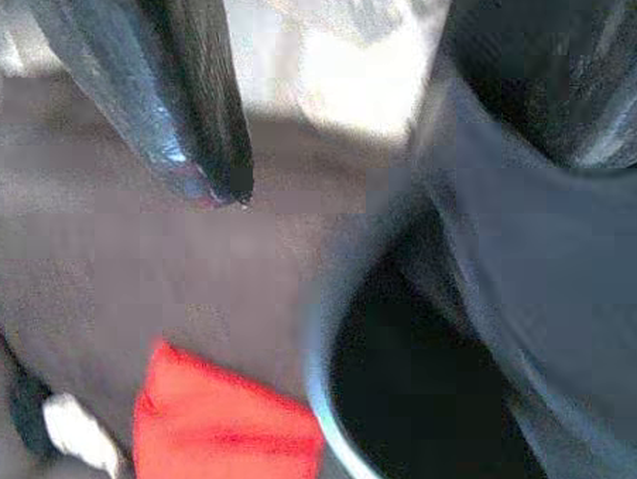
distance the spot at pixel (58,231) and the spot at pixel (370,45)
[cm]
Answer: ~48.9 centimeters.
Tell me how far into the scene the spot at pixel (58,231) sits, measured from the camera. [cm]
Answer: ~65.3 centimeters.
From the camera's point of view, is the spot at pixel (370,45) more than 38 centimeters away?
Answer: Yes.
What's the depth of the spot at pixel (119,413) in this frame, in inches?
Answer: ~32.0 inches.
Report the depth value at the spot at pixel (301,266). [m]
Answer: ~0.598 meters.
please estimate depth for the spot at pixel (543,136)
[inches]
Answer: ~3.4 inches.
